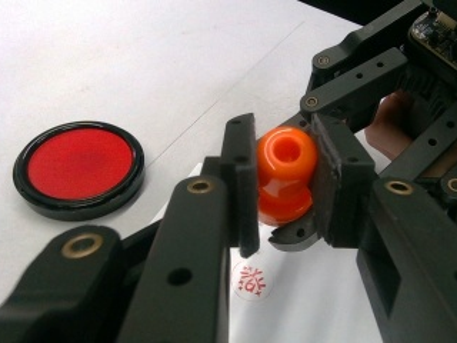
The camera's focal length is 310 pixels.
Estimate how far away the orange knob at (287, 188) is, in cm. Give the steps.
Physical size ≈ 3.2 cm
Opposite edges: (287, 127), (287, 222)
Apparent size = 222 − 127 = 95 px
Depth = focal length × physical size / apparent size = 310 × 3.2 / 95 = 10.4 cm
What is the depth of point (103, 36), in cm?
28.8
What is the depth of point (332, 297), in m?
0.174
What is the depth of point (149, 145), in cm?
21.7
